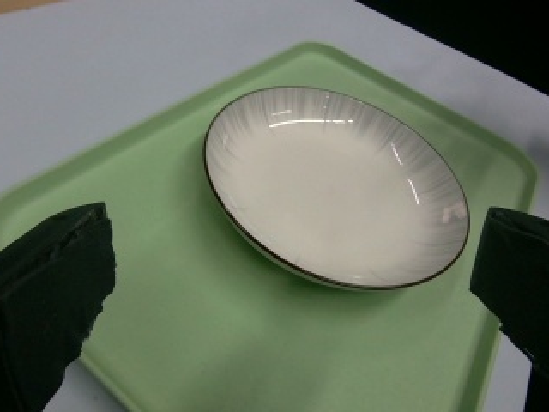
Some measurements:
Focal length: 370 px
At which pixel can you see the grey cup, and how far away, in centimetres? This image doesn't seem to have a grey cup in it.
Tell me how far into the scene the plate at [331, 184] sits, measured from the camera. Reply in plain English. Maybe 27.6 cm.
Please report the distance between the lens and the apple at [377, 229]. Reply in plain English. I can't see the apple here.
tray visible? yes
